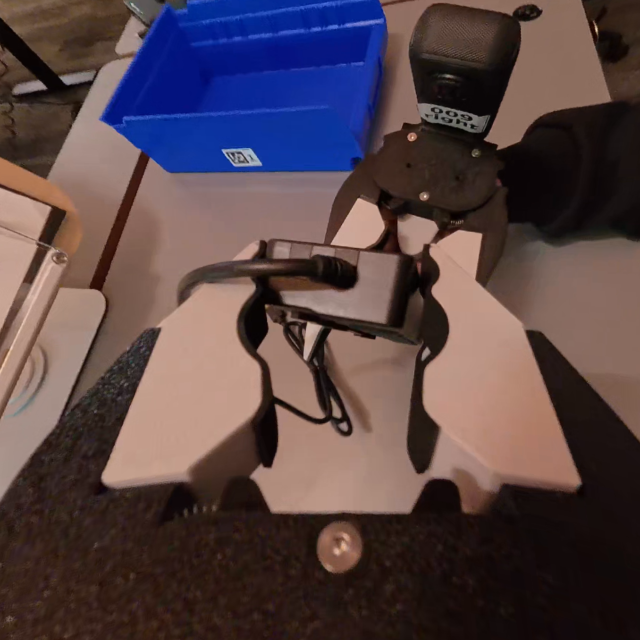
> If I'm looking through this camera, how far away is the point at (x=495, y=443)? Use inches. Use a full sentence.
The range from the camera to the point at (x=495, y=443) is 2.7 in.
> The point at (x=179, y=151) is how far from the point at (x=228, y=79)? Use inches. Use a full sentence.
The distance of the point at (x=228, y=79) from the point at (x=179, y=151) is about 7.4 in.
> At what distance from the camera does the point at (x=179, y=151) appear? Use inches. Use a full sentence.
Looking through the camera, the point at (x=179, y=151) is about 18.0 in away.
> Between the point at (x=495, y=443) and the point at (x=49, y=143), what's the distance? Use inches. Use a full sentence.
The real-world distance between the point at (x=495, y=443) and the point at (x=49, y=143) is approximately 97.7 in.
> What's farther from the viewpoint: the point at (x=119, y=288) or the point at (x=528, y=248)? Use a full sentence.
Of the point at (x=119, y=288) and the point at (x=528, y=248), the more remote from the camera is the point at (x=119, y=288).
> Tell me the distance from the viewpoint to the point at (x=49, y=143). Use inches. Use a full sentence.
Looking through the camera, the point at (x=49, y=143) is about 75.5 in away.
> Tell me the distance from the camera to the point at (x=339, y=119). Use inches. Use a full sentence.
Measured from the camera, the point at (x=339, y=119) is 13.7 in away.
